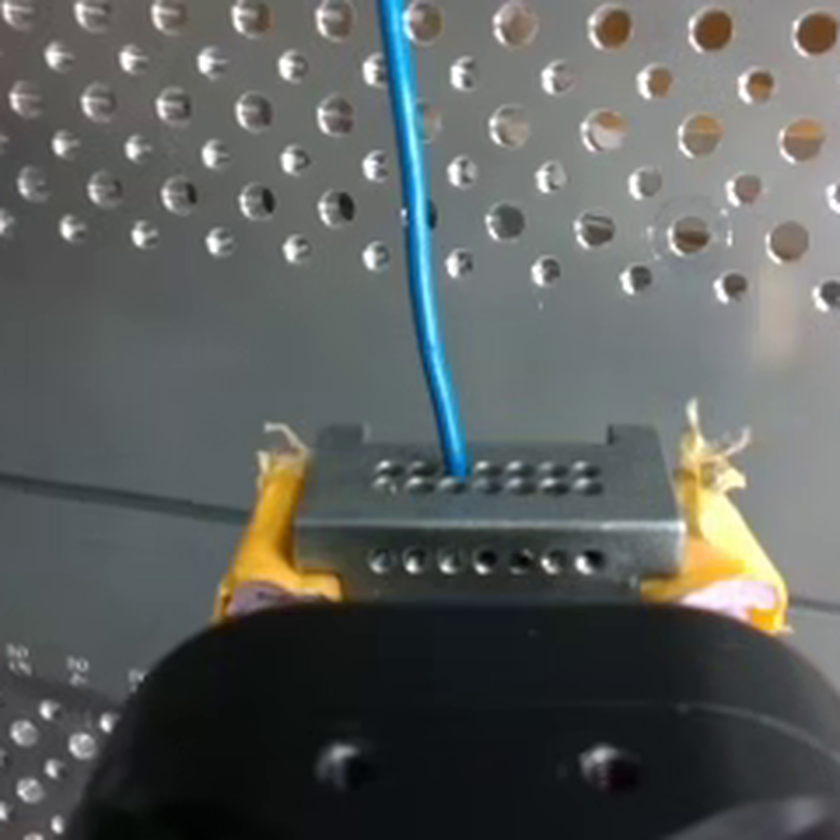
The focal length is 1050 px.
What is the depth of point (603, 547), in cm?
11.7
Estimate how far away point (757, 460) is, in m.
0.232
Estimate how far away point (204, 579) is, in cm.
28.1
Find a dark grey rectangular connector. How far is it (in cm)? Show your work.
Pixel: (554, 526)
Opposite edges: (299, 512), (677, 512)
Apparent size = 677 - 299 = 378 px
Physical size ~ 4.3 cm
Depth = focal length * physical size / apparent size = 1050 * 4.3 / 378 = 11.9 cm
